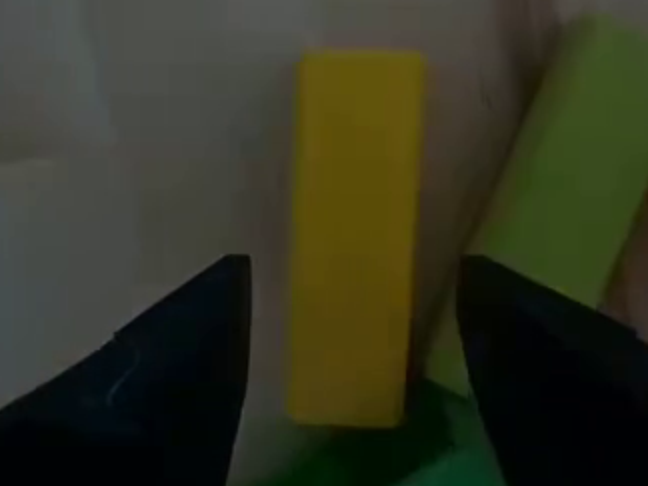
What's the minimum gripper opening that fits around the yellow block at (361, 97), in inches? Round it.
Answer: 1 inch
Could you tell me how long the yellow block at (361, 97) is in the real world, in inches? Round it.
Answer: 3 inches
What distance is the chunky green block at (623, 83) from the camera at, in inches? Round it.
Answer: 5 inches
